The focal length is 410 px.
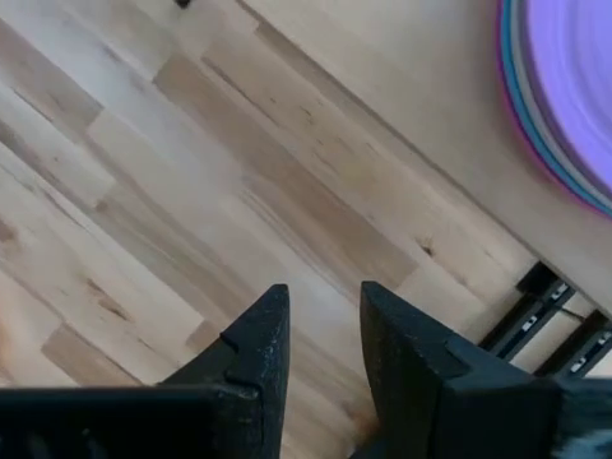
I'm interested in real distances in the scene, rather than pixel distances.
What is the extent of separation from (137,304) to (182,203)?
10.5cm

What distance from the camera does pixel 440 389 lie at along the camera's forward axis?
6.3cm

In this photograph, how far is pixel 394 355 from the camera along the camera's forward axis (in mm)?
80

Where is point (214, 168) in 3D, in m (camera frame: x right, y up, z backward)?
(-0.082, 0.054, -0.369)

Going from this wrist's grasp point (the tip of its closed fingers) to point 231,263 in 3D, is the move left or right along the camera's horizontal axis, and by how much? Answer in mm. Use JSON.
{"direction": "left", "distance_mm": 74}

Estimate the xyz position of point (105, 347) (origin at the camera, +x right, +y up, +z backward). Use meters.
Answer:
(-0.191, -0.112, -0.382)

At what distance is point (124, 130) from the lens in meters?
0.37

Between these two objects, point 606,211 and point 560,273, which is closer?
point 606,211

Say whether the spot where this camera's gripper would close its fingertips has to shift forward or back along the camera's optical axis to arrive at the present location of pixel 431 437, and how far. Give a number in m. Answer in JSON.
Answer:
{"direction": "back", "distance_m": 0.043}

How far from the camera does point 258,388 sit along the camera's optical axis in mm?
56

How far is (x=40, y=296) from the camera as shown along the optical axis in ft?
1.24

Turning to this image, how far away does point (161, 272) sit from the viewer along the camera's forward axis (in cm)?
37.7

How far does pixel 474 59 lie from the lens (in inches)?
8.55

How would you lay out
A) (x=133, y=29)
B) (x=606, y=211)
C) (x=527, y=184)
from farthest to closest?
(x=133, y=29)
(x=527, y=184)
(x=606, y=211)

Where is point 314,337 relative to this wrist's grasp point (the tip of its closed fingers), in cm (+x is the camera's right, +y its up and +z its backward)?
(0.2, -8.0, -27.1)

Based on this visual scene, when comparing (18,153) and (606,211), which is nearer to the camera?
(606,211)

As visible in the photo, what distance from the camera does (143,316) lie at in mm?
380

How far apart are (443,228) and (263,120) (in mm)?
186

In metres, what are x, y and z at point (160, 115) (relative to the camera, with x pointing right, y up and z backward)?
(-0.132, 0.103, -0.366)

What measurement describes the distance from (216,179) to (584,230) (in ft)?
0.90

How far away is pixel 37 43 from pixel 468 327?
1.534ft

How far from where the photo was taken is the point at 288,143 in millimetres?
367

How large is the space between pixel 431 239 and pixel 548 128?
20.9cm

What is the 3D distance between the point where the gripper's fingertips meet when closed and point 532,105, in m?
0.13

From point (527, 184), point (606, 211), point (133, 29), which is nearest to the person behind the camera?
point (606, 211)

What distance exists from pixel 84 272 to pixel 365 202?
0.879 feet

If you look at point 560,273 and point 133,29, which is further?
point 133,29
